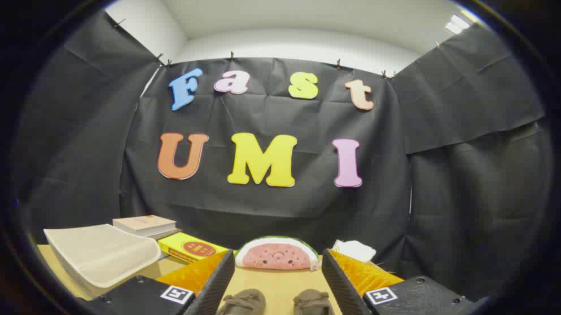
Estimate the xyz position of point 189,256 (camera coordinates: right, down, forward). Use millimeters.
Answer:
(-314, 373, 467)

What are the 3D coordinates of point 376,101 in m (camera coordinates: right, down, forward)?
(0.648, -0.456, 1.061)

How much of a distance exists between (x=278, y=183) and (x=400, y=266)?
0.966m

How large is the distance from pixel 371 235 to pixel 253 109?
42.43 inches

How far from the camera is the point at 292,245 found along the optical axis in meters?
0.552

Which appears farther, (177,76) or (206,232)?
(177,76)

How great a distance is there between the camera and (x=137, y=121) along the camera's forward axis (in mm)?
963

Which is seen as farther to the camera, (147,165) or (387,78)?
(387,78)

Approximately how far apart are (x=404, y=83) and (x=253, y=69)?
1088 millimetres

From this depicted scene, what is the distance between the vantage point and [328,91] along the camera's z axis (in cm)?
109.4

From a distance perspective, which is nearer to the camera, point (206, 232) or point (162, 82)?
point (206, 232)

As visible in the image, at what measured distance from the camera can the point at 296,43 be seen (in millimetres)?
1216

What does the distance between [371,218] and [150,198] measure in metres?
1.293

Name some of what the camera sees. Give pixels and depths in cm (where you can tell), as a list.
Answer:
- crumpled white cloth [353, 249]: 53.2 cm
- watermelon-slice plush [277, 253]: 53.5 cm
- pale beige storage box [103, 253]
- flat yellow box [191, 247]: 53.2 cm

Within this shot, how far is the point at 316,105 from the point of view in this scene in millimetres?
1058

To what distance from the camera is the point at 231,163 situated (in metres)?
0.962

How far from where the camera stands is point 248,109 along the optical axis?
104.3 centimetres

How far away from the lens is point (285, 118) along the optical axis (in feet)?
3.378
